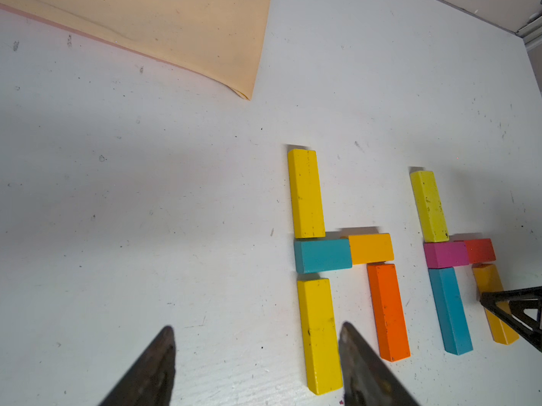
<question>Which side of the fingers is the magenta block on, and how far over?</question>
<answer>Right 23.8 centimeters</answer>
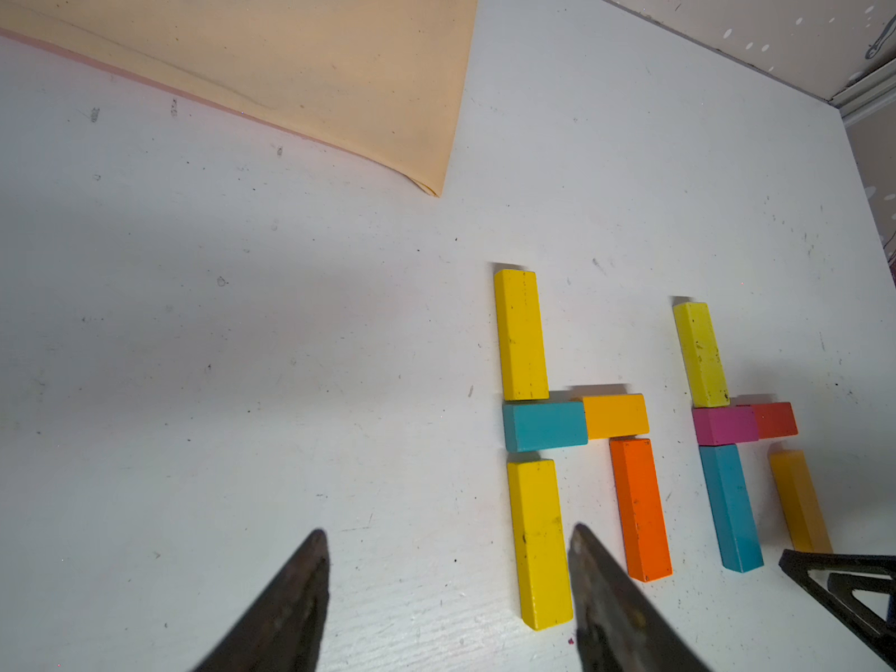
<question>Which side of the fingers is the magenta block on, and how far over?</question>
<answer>Right 24.3 centimeters</answer>
